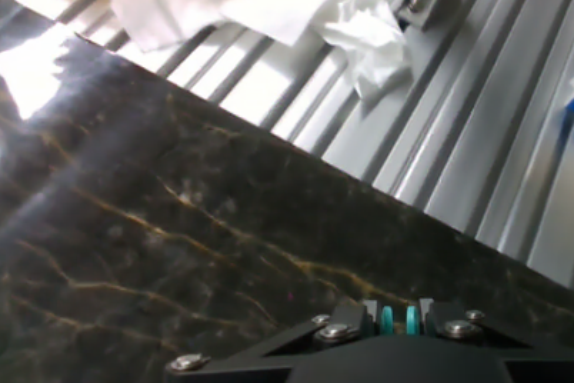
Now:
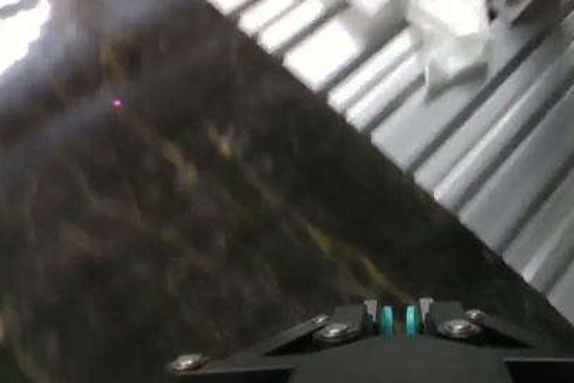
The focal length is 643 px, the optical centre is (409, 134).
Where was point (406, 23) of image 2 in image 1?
[328, 48]
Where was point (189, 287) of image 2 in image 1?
[185, 339]
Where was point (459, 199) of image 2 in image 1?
[418, 194]
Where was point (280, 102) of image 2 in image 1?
[228, 145]
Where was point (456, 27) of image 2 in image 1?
[373, 40]
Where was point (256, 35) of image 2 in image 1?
[188, 89]
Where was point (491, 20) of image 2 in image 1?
[403, 28]
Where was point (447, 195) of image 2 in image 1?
[407, 193]
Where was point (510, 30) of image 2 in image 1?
[423, 35]
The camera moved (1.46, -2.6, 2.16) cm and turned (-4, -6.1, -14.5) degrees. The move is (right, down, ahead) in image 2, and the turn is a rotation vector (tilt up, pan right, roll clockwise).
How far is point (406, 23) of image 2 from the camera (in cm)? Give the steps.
Same point in image 1: (328, 48)
Lens distortion: small
Without the rotation = (328, 48) rotated by (4, 6.1, 14.5) degrees = (425, -6)
Shift in y = -6 - 23 = -29 px
Pixels from centre = -6 - 134 = -140 px
Depth = (focal length * move down - pixels from centre * move ahead) / shift = (643 * (-2.6) - (-140) * 2.16) / (-29) = (-1671.8 - (-302.4)) / (-29) = -1369.4 / (-29) = 47.2 cm
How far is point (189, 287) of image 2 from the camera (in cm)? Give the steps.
Same point in image 1: (185, 339)
Lens distortion: small
Without the rotation = (185, 339) rotated by (4, 6.1, 14.5) degrees = (226, 234)
Shift in y = 234 - 287 = -53 px
Pixels from centre = 234 - 134 = 100 px
Depth = (focal length * move down - pixels from centre * move ahead) / shift = (643 * (-2.6) - 100 * 2.16) / (-53) = (-1671.8 - 216) / (-53) = -1887.8 / (-53) = 35.6 cm
